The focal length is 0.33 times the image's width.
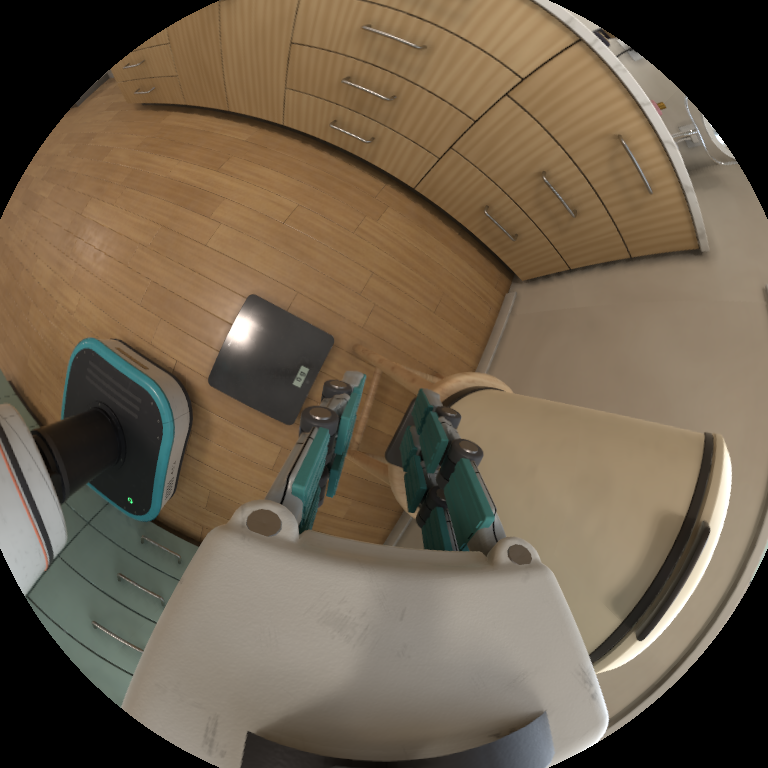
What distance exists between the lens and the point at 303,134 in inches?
23.30

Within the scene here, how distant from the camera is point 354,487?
82.4cm

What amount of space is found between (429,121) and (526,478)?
0.785 metres

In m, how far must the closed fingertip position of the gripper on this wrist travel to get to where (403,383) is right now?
0.344

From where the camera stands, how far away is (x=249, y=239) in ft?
2.035

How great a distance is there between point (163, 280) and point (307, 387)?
0.617m

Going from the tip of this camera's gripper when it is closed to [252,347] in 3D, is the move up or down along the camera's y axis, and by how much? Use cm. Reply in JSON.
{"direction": "up", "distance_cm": 13.1}

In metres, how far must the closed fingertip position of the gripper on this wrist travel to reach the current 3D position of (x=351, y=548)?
0.100

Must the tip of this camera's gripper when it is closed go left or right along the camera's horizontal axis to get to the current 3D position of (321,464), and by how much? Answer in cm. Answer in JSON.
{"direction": "left", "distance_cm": 2.1}

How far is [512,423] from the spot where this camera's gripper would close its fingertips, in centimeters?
16.7

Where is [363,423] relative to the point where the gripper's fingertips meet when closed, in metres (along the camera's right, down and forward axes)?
(-0.050, 0.070, 0.461)

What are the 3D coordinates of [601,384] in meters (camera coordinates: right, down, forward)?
(0.535, 0.001, 0.457)

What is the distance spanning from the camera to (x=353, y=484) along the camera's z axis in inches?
32.36

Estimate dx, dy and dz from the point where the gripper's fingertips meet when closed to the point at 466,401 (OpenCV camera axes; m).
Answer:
(0.115, -0.002, 0.192)

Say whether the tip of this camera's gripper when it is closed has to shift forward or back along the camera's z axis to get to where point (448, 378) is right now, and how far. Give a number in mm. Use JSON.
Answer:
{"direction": "forward", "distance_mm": 240}

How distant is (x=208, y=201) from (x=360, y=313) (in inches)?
27.21

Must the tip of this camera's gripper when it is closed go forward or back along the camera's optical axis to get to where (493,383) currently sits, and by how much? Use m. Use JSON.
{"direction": "forward", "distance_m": 0.258}

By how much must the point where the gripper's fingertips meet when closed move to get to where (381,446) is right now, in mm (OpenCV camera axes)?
(-8, 187, 693)

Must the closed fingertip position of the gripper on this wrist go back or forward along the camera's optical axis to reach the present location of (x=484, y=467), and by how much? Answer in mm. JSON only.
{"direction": "forward", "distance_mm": 82}

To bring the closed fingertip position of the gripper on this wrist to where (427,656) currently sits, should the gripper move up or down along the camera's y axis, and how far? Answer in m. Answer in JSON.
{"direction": "down", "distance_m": 0.017}
